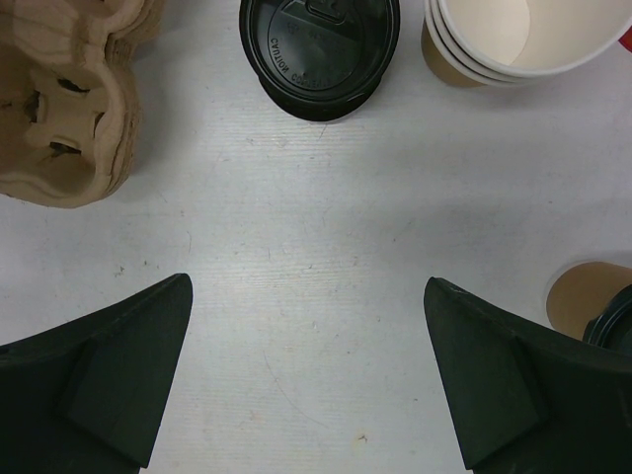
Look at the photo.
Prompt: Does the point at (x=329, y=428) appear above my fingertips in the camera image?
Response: No.

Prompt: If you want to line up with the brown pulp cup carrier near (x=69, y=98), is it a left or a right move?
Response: Confirmed: left.

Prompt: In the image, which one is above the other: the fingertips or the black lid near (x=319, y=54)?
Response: The black lid near (x=319, y=54) appears above the fingertips in the image.

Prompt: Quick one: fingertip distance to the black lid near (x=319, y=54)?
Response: approx 6.1 inches

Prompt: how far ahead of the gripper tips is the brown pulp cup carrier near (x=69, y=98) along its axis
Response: Roughly 6.2 inches.

